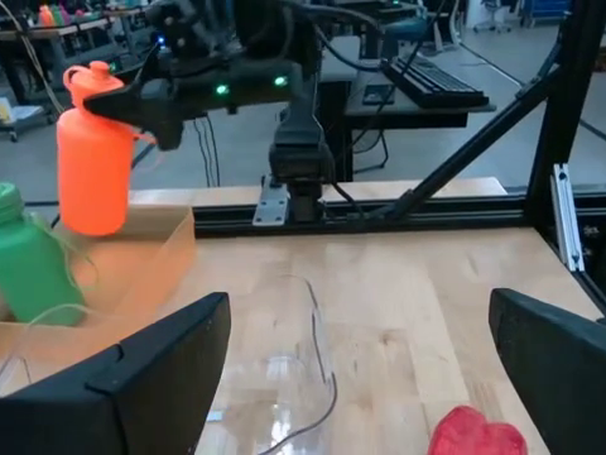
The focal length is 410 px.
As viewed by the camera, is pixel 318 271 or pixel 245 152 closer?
pixel 318 271

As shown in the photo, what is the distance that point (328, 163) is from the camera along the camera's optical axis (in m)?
0.594

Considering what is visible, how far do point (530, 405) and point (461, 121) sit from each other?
959 millimetres

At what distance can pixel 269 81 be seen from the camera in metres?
0.393

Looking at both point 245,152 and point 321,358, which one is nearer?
point 321,358

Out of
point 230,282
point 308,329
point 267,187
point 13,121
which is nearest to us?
point 308,329

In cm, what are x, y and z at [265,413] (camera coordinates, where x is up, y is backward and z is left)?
(-17.7, -38.6, 3.5)

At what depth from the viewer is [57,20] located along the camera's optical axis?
4188 mm

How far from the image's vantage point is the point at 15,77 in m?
4.075

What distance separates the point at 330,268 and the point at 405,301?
116 mm

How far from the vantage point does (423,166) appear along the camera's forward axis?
2561 mm

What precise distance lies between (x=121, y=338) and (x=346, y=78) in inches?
28.99

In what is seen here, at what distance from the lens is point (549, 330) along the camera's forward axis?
0.261 feet

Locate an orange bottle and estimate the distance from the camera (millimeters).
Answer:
[96, 157], 421 millimeters

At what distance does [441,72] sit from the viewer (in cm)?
105.2

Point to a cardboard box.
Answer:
(121, 285)

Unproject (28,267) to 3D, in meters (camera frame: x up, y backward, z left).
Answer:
(-0.043, -0.449, 0.295)

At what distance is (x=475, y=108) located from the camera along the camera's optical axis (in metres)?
0.912

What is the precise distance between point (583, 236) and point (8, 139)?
461.5 cm

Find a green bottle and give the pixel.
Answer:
(20, 258)
